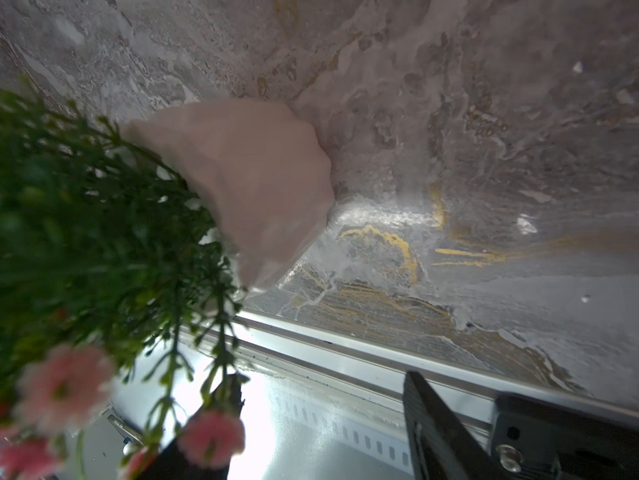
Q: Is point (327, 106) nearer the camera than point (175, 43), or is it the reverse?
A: point (327, 106)
